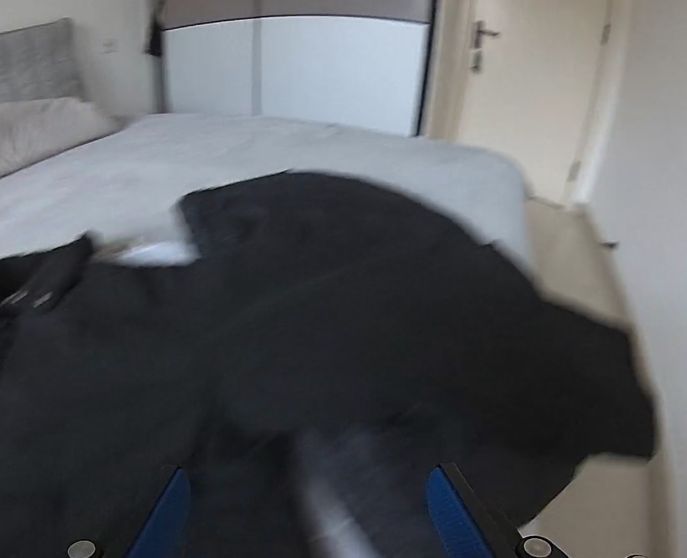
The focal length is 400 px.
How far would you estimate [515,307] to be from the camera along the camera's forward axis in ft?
1.256

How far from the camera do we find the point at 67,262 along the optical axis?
17.56 inches

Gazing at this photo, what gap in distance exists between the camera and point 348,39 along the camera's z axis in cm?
167.1

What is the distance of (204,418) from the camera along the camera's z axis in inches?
11.02

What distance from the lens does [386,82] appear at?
68.34 inches

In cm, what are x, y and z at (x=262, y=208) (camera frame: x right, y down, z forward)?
(-11.1, -10.1, 54.3)

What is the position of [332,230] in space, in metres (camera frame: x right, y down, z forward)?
(-0.013, -0.061, 0.488)

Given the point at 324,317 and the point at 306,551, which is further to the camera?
the point at 324,317

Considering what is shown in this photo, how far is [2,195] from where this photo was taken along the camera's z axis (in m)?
0.823

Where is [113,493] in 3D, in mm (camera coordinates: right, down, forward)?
(-171, 152, 224)

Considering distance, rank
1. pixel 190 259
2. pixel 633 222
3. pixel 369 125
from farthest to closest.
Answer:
pixel 369 125
pixel 633 222
pixel 190 259

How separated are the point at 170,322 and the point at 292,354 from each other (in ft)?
0.428

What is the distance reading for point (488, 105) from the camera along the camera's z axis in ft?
6.891

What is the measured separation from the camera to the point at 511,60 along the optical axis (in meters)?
1.912

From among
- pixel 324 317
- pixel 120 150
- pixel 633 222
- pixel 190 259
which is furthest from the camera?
pixel 633 222

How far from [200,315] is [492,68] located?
7.581 feet

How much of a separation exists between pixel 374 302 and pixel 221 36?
6.991 feet

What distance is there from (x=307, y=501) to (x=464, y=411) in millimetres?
131

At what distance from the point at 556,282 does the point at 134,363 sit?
1592 millimetres

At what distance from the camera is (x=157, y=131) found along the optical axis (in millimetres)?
1213

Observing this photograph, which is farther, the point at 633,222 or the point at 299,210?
the point at 633,222

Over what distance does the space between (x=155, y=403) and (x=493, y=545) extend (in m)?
0.295

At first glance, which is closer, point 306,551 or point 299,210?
point 306,551
